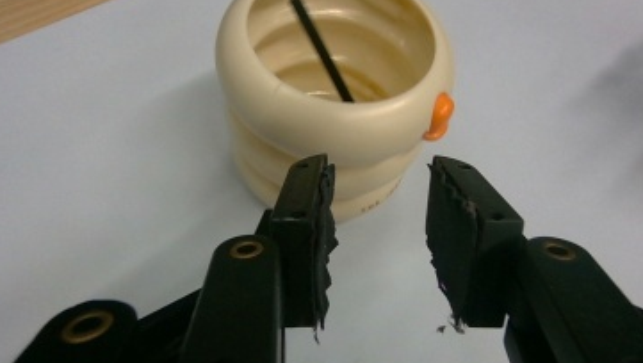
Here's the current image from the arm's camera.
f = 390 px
farther from camera: the point at (184,196) or the small orange knob at (442,116)?
Answer:
point at (184,196)
Given the point at (463,104) and the point at (472,198), return the one farther from the camera.
Answer:
point at (463,104)
What's the camera depth reading for the cream ribbed pot at (309,123) (millimetres)?
Answer:
142
Can you tell how far the point at (57,18) is from the camera (millimetres)?
Answer:
295
Need depth of the point at (633,6) from the camera. [millimetres]
Answer:
346
Figure out whether the point at (189,95) or the point at (296,139) is nearer the camera.
Answer:
point at (296,139)
how far is the cream ribbed pot at (309,123) from the small orange knob at (442,116) in real life
[millimetres]
Answer:
54
